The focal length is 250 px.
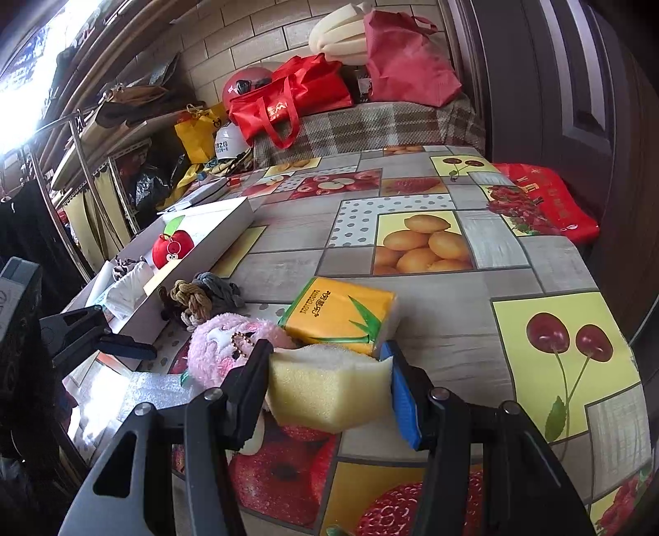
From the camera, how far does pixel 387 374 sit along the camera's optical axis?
98 mm

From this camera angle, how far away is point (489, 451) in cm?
5.4

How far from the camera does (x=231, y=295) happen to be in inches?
9.19

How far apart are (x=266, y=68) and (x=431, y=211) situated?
94.4 cm

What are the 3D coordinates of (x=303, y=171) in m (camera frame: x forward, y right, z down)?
(0.561, -0.054, -0.255)

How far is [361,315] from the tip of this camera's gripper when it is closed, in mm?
39

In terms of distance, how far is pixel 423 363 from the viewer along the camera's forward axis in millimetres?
150

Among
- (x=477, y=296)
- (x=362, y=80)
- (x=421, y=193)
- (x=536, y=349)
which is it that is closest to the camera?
(x=536, y=349)

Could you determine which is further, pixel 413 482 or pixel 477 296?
pixel 477 296

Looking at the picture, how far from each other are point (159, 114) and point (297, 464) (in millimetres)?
1228

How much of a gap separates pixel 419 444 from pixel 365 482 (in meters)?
0.070

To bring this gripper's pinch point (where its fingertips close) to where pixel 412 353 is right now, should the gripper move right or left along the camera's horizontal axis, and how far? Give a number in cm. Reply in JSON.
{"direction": "right", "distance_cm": 5.6}

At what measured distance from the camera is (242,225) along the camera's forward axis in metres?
0.367

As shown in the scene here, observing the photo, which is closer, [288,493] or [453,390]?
[288,493]

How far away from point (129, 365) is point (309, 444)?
0.195 m

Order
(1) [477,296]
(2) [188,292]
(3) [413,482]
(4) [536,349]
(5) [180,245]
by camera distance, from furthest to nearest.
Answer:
(5) [180,245], (2) [188,292], (1) [477,296], (4) [536,349], (3) [413,482]

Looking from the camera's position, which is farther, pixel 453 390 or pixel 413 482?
pixel 453 390

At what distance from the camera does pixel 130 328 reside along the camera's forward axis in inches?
7.43

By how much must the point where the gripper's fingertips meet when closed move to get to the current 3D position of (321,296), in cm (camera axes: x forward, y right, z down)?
(5.3, -0.5, -2.5)

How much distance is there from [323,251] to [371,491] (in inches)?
9.23

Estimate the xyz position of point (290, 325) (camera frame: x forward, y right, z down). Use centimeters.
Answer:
(17.0, -2.5, 3.1)

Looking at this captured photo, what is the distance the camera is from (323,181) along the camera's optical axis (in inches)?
18.48

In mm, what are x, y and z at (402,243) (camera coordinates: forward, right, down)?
(259, 80, -38)

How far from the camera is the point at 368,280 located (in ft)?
0.744

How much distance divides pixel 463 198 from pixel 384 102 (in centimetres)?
49.7

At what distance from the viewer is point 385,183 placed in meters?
0.395

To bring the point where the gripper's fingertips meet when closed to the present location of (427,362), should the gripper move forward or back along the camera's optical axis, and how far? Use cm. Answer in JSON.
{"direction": "forward", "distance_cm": 2.0}
